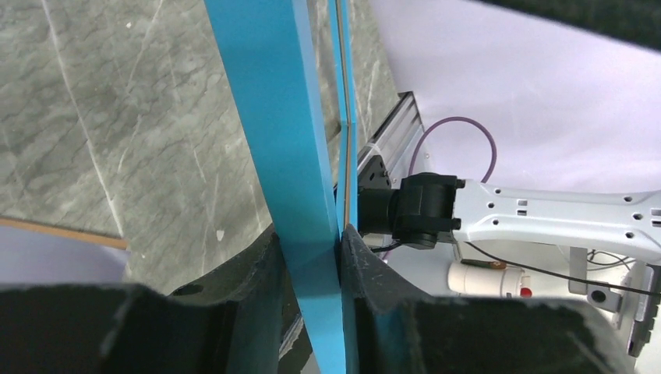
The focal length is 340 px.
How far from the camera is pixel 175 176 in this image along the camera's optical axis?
0.906ft

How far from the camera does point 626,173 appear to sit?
1.843 ft

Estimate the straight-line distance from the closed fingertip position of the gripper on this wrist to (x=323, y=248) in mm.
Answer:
31

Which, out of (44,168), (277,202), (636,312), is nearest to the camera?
(277,202)

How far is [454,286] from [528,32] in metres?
0.55

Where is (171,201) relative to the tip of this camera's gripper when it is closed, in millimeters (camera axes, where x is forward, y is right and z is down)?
(124, -123, -7)

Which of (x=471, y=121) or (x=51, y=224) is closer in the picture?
(x=51, y=224)

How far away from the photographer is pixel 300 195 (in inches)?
4.14

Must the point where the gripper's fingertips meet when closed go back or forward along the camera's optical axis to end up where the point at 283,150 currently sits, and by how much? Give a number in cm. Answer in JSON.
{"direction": "back", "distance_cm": 5.4}

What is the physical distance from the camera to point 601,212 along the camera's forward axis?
312mm

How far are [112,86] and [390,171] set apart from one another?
43.0cm

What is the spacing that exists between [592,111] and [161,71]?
24.05 inches

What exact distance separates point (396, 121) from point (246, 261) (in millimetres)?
542

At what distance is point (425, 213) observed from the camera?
15.12 inches

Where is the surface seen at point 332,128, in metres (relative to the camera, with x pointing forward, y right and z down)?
(0.453, 0.004, -0.081)

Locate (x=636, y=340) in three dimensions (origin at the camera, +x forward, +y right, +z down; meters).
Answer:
(0.474, 0.436, 0.215)

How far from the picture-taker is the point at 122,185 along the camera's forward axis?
0.801 feet

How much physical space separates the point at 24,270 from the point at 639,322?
2.284 feet

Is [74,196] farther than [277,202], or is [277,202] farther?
[74,196]

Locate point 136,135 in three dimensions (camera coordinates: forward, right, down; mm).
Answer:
(252, -145, -41)

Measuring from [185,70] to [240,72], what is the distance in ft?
0.78

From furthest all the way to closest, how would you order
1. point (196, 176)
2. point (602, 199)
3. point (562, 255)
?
point (562, 255), point (602, 199), point (196, 176)

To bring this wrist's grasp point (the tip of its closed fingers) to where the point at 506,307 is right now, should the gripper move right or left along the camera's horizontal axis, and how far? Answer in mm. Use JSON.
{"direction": "right", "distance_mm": 23}

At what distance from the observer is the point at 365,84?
1.697ft

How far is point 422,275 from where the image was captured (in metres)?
0.80

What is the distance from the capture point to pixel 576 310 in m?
0.03

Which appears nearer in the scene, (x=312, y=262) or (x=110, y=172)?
(x=312, y=262)
